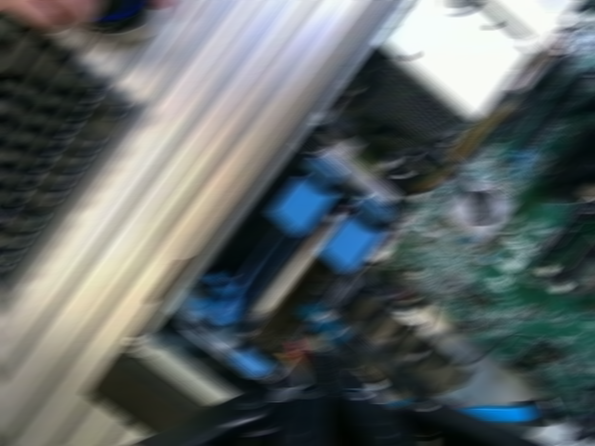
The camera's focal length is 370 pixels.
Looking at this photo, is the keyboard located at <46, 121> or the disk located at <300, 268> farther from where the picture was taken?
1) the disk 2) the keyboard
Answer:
2) the keyboard
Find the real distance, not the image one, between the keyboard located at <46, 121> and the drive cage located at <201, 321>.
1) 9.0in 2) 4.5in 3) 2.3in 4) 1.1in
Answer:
1) 9.0in
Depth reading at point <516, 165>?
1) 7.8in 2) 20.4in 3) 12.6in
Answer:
3) 12.6in
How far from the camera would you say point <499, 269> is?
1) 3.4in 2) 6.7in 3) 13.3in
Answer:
3) 13.3in
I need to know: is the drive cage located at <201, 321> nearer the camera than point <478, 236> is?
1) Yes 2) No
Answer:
1) Yes
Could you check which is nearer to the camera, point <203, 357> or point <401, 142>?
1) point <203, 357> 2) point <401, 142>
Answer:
1) point <203, 357>
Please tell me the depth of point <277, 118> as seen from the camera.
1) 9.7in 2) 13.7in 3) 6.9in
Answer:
2) 13.7in
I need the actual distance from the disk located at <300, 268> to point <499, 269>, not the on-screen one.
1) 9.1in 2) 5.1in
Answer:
1) 9.1in
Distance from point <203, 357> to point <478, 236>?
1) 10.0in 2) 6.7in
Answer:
1) 10.0in
